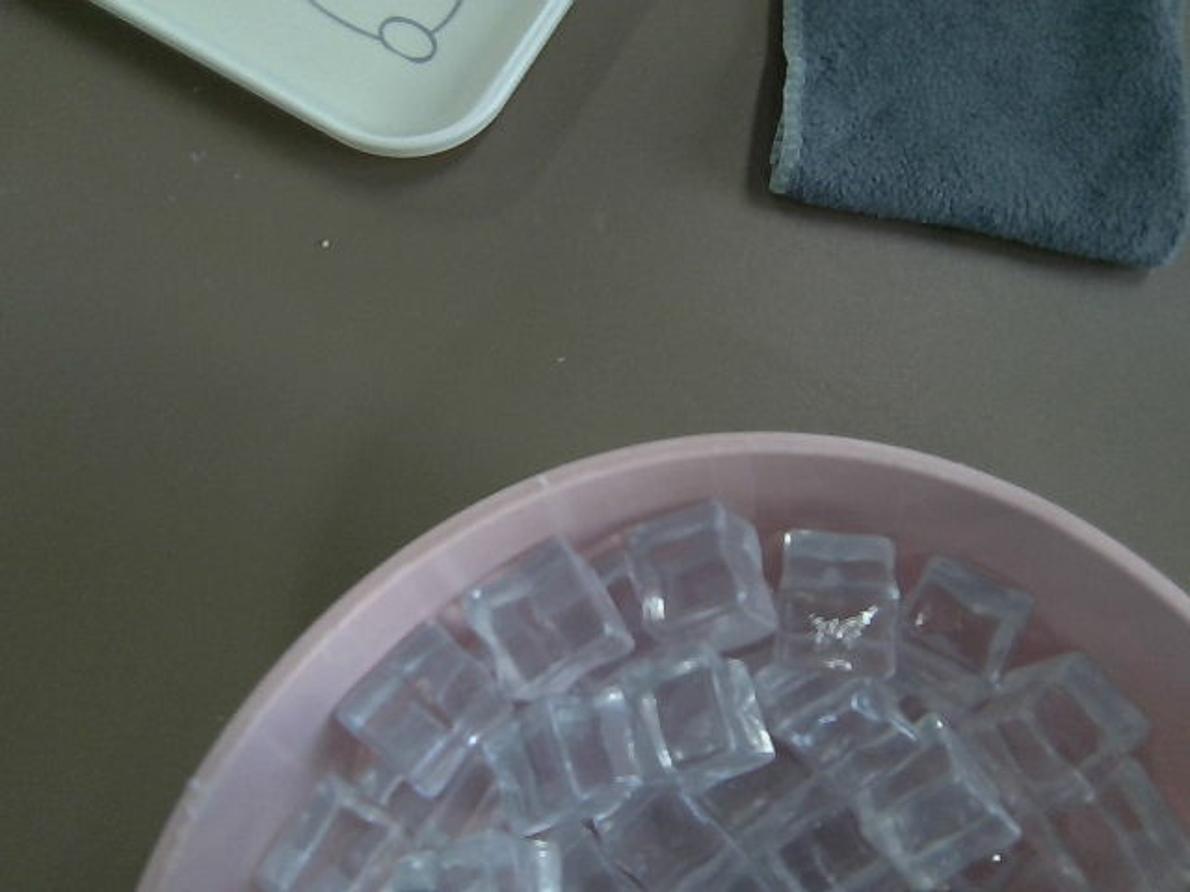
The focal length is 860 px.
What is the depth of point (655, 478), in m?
0.147
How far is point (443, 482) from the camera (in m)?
0.235
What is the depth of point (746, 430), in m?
0.244
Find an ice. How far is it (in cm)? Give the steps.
Pixel: (547, 621)
Edges: (491, 653), (603, 587)
Span in pixels = sqrt((603 - 491)**2 + (653 - 587)**2) = 130 px
Actual span ~ 2.5 cm
Depth = focal length * actual span / span in pixels = 860 * 2.5 / 130 = 16.5 cm
